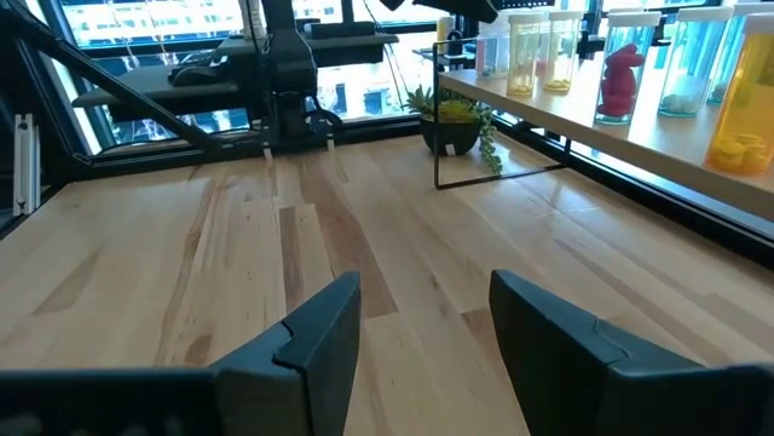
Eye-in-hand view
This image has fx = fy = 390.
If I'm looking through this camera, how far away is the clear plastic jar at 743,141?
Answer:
Approx. 6.6 inches.
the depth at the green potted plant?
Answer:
Approx. 23.4 inches.
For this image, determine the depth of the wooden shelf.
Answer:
Approx. 7.9 inches.
